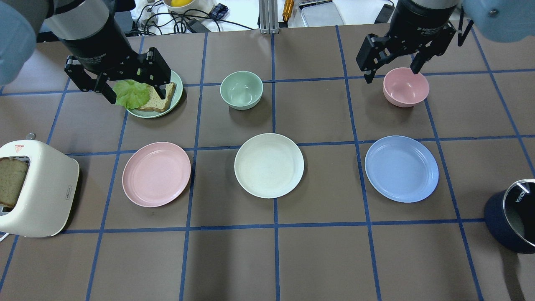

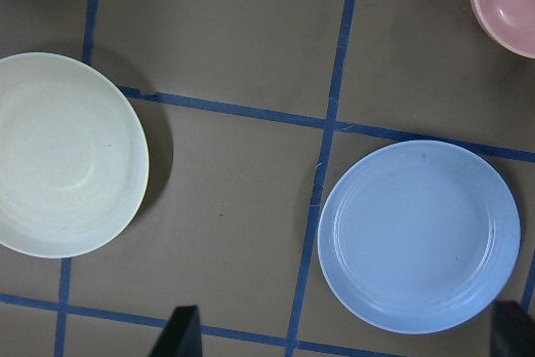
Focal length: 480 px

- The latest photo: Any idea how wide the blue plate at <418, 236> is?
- roughly 20.2 cm
